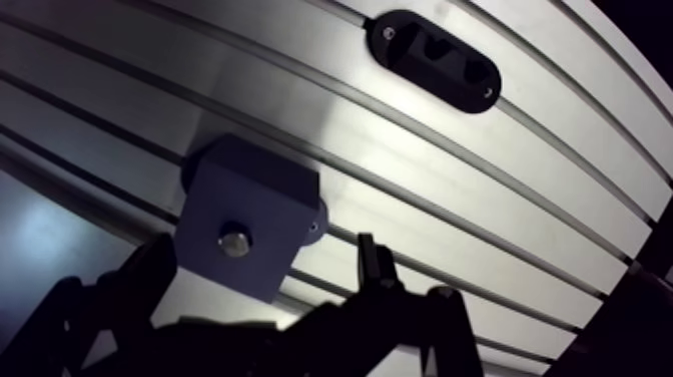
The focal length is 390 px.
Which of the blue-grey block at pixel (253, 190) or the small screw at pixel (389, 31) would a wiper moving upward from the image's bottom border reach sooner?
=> the blue-grey block
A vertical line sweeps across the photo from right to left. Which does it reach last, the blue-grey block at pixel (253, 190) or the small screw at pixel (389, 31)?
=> the blue-grey block
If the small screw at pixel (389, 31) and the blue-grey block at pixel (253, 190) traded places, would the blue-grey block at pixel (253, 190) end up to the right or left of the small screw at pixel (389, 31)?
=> right
